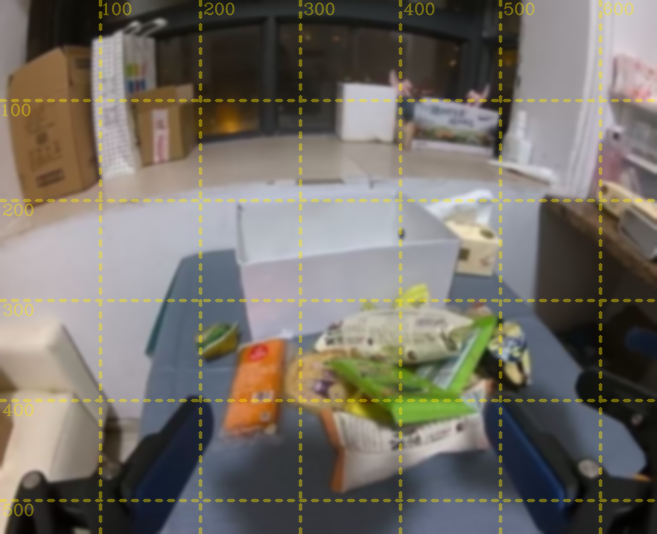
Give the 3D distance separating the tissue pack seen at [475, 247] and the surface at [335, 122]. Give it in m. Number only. 0.750
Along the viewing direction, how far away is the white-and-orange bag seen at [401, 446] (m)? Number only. 0.238
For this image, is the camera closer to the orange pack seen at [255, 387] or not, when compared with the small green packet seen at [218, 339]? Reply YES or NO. YES
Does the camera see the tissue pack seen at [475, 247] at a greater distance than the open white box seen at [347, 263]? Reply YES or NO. YES
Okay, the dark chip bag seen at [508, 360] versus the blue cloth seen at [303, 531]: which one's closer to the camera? blue cloth
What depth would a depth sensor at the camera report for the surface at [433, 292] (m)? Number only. 0.450
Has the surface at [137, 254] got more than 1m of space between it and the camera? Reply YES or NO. NO
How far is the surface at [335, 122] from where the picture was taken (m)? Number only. 1.070
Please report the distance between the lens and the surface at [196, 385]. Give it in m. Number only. 0.351
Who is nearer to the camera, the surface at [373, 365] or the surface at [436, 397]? surface at [436, 397]
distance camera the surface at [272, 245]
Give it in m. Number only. 0.570
